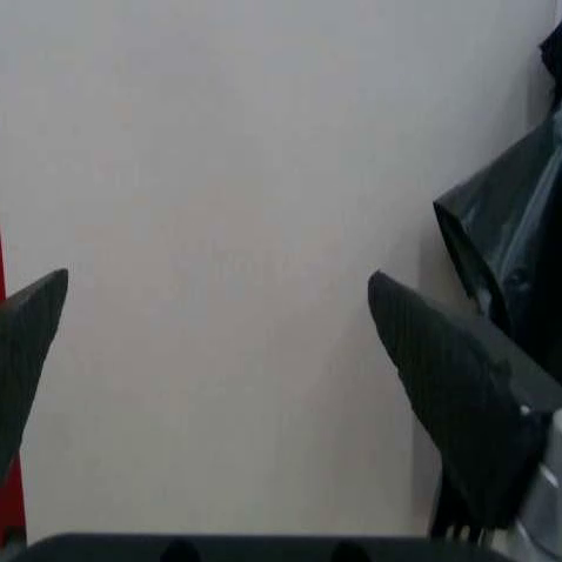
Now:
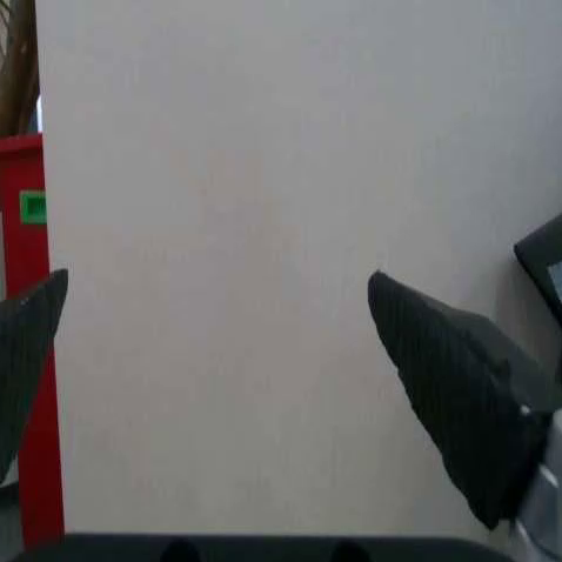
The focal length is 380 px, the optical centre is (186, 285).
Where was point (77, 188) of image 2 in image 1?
[27, 171]
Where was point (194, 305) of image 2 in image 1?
[146, 284]
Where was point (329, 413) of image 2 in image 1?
[275, 383]
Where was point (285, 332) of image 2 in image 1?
[233, 307]
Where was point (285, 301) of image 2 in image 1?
[232, 278]
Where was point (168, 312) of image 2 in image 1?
[121, 292]
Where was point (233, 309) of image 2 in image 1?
[183, 288]
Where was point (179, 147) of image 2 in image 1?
[128, 130]
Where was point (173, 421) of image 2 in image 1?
[128, 398]
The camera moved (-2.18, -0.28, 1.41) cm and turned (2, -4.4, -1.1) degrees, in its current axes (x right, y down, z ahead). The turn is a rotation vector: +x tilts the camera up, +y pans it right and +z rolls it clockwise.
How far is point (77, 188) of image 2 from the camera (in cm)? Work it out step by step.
In image 1: (27, 171)
Lens distortion: small, but non-square pixels can throw off triangulation
Estimated depth ≈ 43.5 cm
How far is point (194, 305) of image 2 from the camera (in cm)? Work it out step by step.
In image 1: (146, 284)
Lens distortion: small
Without the rotation = (146, 284) rotated by (-2, 4.4, 1.1) degrees = (175, 297)
Disparity in x = 175 - 194 = -19 px
Pixels from centre = 175 - 186 = -11 px
Depth = (focal length × move right - pixels from centre × move ahead) / disparity = (380 × (-2.18) - (-11) × 1.41) / (-19) = (-828.4 - (-15.51)) / (-19) = -812.89 / (-19) = 42.8 cm
